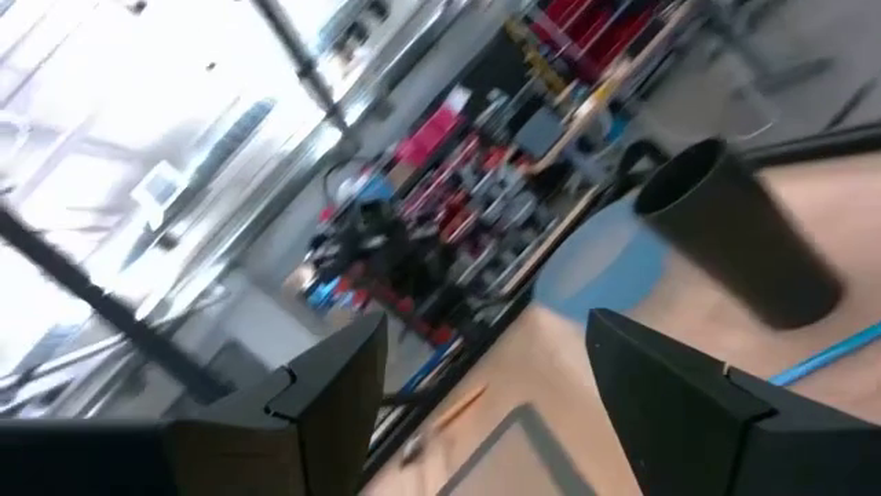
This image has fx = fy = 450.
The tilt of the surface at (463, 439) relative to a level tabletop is 0 degrees.
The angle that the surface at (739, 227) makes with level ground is 86 degrees.
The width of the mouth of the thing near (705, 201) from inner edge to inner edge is 72 mm.
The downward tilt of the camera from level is 7 degrees.
